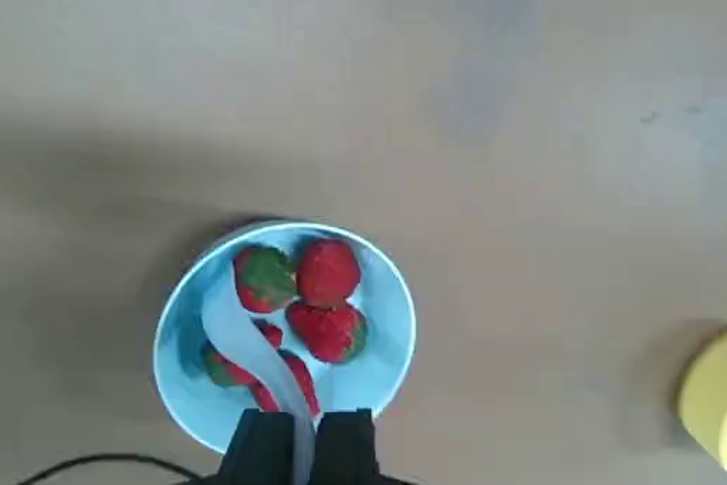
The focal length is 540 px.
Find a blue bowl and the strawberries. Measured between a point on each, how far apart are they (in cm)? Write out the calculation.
Blue bowl: at (387, 352), depth ≈ 27.1 cm
Strawberries: at (325, 274), depth ≈ 24.9 cm
Offset across the image ≈ 5.0 cm
Depth offset = 27.1 − 24.9 = 2.2 cm
Total distance = √(offset across the image² + depth offset²) = √(5.0² + 2.2²) = 5.5 cm
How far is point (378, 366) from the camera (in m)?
0.273
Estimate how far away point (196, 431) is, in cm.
23.9
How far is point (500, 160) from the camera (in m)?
0.301
